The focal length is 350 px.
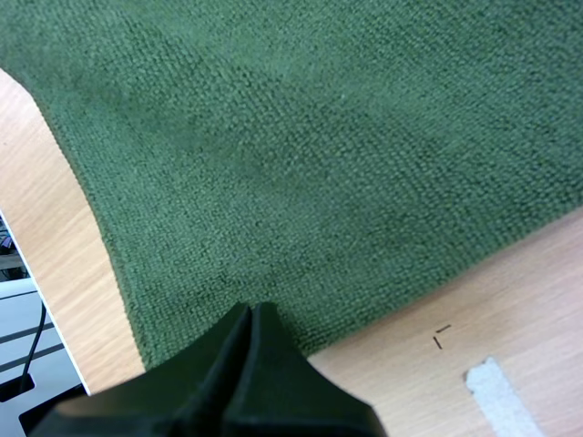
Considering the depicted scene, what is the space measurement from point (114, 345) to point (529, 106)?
174 mm

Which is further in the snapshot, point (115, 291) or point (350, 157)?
point (115, 291)

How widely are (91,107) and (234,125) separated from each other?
0.07 metres

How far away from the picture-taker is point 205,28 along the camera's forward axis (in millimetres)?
124

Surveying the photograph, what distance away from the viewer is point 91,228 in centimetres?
15.2

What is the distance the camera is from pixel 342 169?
0.357ft

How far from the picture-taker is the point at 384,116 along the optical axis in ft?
0.35

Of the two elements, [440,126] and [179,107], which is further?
[179,107]

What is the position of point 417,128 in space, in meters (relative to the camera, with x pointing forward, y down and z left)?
(0.103, -0.027, -0.036)

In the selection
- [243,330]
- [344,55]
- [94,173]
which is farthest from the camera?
[94,173]

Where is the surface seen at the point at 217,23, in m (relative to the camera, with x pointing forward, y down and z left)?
(0.124, -0.071, 0.028)

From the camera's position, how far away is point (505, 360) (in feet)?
0.35

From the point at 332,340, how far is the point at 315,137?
6.4 cm

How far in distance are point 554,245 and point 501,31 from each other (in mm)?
64

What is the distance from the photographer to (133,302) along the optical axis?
127mm

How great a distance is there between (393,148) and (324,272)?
0.04m

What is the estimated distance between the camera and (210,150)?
124mm

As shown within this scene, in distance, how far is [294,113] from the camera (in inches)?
4.39

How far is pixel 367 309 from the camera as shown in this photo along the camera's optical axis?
10.6 centimetres

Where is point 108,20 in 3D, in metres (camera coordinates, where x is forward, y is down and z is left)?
(0.131, -0.076, 0.070)

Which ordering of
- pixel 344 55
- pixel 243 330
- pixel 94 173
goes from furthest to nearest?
pixel 94 173 > pixel 344 55 > pixel 243 330

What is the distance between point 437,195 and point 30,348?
56.4 centimetres
